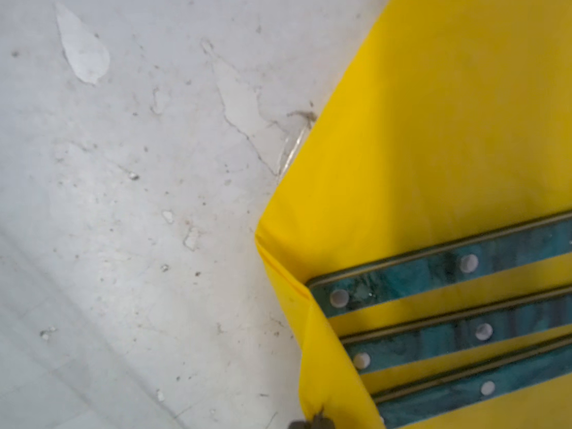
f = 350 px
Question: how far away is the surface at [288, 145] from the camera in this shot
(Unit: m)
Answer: 0.112 m, roughly.

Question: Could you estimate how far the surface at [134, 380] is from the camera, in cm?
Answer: The camera is 12.3 cm from the surface at [134, 380].

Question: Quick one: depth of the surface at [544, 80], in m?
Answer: The depth is 0.113 m.

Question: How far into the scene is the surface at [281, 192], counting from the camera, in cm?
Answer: Its depth is about 11.2 cm.

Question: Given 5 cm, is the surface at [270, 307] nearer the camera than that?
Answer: No.

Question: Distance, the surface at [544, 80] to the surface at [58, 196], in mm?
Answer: Approximately 158 mm.

